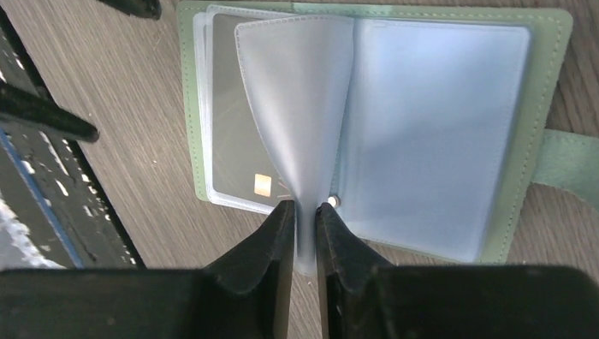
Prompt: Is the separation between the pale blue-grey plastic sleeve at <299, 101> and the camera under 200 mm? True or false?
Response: True.

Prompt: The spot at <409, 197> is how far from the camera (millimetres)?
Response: About 155 mm.

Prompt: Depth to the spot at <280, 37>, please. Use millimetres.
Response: About 133 mm.

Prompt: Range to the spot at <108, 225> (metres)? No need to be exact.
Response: About 0.27 m.

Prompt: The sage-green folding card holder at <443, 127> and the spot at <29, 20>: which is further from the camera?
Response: The spot at <29, 20>.

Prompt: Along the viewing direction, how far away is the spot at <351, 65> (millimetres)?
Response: About 144 mm.

